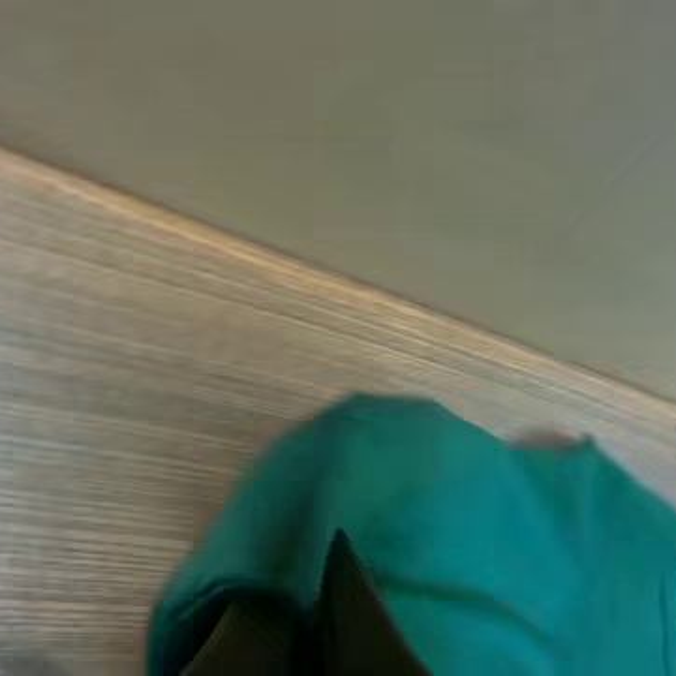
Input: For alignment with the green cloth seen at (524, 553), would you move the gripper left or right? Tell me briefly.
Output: The green cloth seen at (524, 553) lies to the gripper's right.
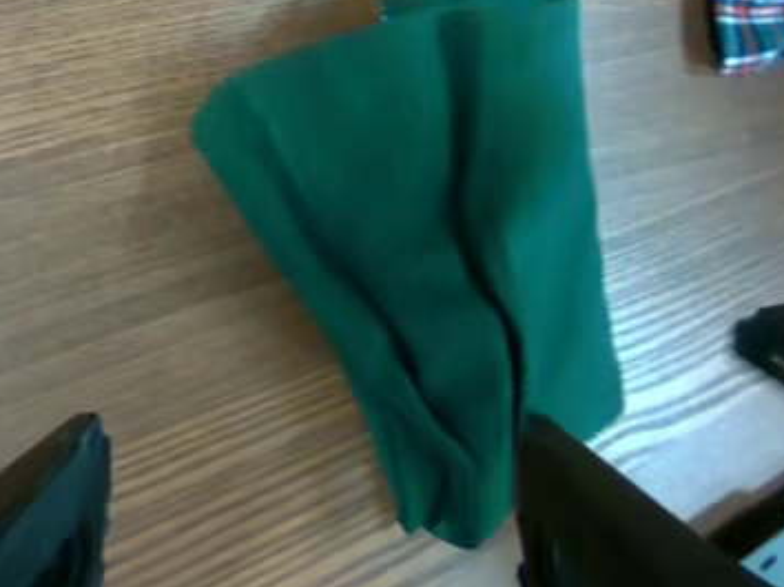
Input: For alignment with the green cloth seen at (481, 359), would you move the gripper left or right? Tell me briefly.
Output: The green cloth seen at (481, 359) lies to the gripper's right.
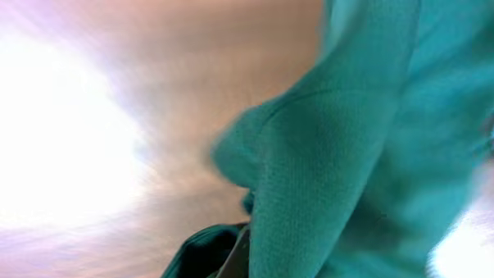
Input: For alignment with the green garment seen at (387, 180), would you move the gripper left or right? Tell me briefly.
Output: The green garment seen at (387, 180) lies to the gripper's right.
